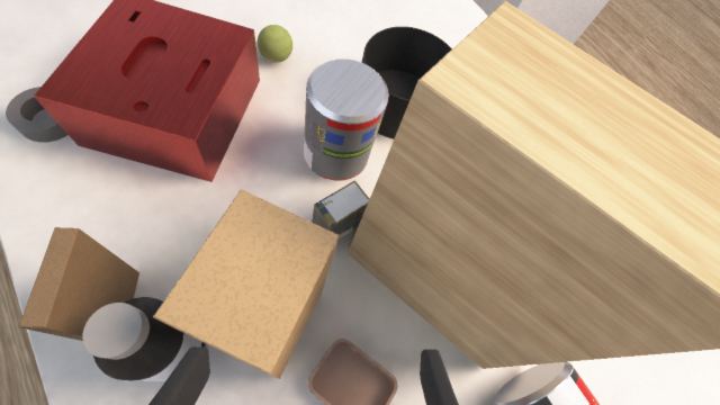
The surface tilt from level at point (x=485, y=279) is 90°.
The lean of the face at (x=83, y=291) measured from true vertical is 0°.
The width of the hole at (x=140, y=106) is 1.2 cm.
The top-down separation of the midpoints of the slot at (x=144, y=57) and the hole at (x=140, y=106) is 5.8 cm.
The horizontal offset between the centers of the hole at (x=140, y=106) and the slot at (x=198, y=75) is 5.9 cm.
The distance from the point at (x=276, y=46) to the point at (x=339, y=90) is 16.3 cm.
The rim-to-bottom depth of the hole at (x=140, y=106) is 0.4 cm.
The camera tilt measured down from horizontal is 63°.
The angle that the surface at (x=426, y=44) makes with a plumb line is 0°.
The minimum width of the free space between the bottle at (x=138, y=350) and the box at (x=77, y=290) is 1.5 cm.
